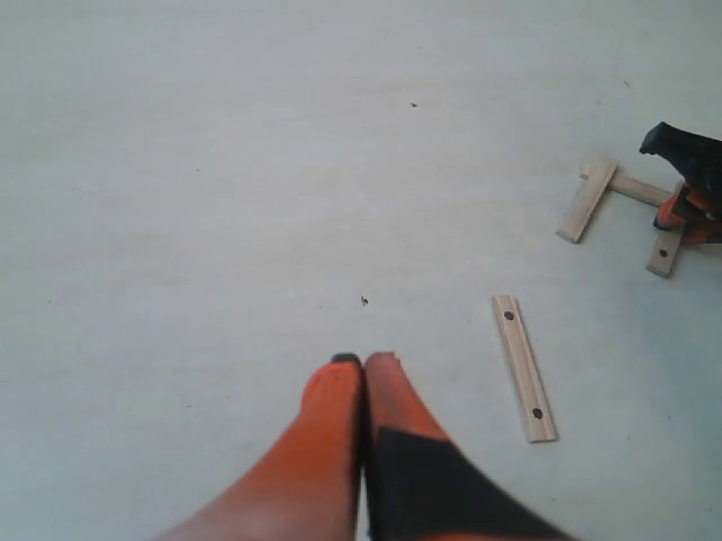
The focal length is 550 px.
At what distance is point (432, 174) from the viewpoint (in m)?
0.511

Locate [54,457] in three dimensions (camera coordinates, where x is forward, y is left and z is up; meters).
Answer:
(0.331, 0.179, -0.125)

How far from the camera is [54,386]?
0.354 m

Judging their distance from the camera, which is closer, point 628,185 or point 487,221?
point 487,221

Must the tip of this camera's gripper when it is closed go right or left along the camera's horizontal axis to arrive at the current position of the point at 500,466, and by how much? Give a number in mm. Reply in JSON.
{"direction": "right", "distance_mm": 91}

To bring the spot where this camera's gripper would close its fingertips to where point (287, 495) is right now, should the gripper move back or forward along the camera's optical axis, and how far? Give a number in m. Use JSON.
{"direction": "back", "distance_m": 0.052}

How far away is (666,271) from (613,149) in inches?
5.83

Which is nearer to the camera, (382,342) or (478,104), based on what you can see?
(382,342)

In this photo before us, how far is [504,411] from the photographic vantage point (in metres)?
0.389

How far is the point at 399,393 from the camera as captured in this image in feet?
0.317

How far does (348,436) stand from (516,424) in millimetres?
335

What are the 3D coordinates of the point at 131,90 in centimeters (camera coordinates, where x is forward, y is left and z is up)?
(51.5, 20.9, 14.2)

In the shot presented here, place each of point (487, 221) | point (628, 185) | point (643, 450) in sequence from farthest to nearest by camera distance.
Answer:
point (628, 185), point (487, 221), point (643, 450)

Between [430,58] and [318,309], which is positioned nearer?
[318,309]

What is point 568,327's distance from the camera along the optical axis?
43.7cm

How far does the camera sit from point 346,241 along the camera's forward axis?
452 mm

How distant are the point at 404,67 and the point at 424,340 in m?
0.323

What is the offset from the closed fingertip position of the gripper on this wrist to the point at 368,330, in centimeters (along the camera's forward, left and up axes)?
(29.0, -0.5, -3.1)

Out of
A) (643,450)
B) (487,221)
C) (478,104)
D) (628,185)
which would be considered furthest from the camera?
(478,104)

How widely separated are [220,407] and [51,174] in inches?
9.45

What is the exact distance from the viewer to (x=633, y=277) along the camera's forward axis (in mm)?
476

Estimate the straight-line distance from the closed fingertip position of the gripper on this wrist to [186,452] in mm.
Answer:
266

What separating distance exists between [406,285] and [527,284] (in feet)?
0.334

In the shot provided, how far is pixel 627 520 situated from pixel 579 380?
0.307 feet

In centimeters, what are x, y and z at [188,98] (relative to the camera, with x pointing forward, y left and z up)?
(52.0, 15.8, 13.7)

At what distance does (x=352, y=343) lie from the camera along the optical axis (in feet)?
1.317

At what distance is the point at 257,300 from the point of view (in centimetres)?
41.0
